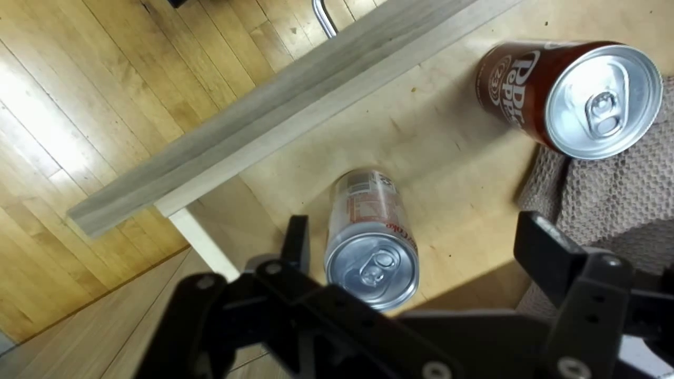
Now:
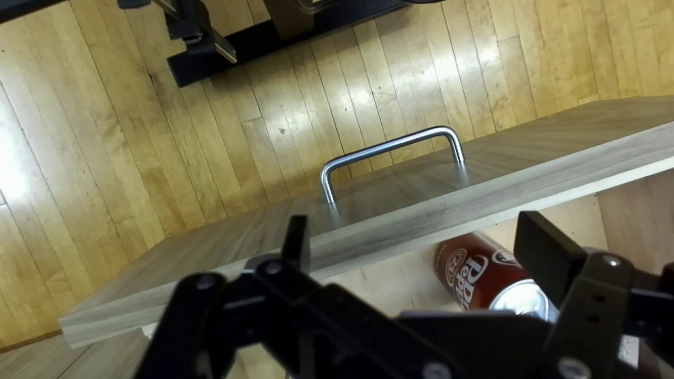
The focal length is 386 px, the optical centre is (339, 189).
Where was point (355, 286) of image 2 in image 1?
[388, 141]
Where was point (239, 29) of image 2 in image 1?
out of view
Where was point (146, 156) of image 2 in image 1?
[167, 92]
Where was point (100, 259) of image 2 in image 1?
hidden
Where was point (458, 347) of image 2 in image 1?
on the gripper
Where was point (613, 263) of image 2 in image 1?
on the gripper
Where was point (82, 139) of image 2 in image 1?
[104, 90]
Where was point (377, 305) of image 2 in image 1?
[417, 157]
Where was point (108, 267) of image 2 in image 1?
hidden
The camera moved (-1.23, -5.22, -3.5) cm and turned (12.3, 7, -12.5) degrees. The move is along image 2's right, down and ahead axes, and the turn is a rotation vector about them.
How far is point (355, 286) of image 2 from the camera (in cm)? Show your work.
In image 1: (388, 141)
Lens distortion: small
Corrected for the turn = (388, 141) rotated by (-12.3, -7, 12.5) degrees = (341, 230)
Shift in y = 230 - 286 = -56 px
Pixels from centre = 230 - 189 = 41 px
Depth = (focal length × move down - pixels from centre × move ahead) / shift = (386 × (-5.22) - 41 × (-3.5)) / (-56) = (-2014.92 - (-143.5)) / (-56) = -1871.42 / (-56) = 33.4 cm
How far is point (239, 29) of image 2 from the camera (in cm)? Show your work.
In image 1: out of view, so can't triangulate
Depth ≈ 92.4 cm
